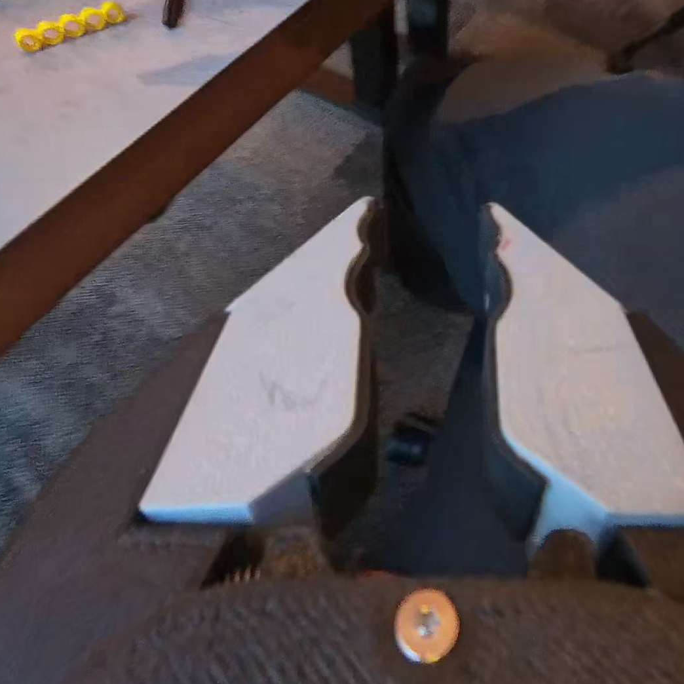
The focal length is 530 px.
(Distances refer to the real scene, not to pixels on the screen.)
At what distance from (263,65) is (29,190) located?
9.6cm

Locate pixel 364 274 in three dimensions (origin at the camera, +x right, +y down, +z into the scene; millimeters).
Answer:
(6, -14, 106)

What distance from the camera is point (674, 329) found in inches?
8.77

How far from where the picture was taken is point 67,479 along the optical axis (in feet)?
0.254

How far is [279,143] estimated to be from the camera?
108.0 cm

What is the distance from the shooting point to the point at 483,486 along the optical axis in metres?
0.225

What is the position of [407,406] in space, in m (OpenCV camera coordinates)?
(0.113, 0.092, 0.837)

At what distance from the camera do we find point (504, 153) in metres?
0.288

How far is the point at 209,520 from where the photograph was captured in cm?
7.1

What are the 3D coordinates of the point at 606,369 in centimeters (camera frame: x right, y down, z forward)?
(4.2, 0.4, 7.8)

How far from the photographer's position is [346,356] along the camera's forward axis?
0.288ft

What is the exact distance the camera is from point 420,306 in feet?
2.933

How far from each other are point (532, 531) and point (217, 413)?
4.7 cm

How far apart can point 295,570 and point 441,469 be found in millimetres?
190

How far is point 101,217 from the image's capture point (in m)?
0.194
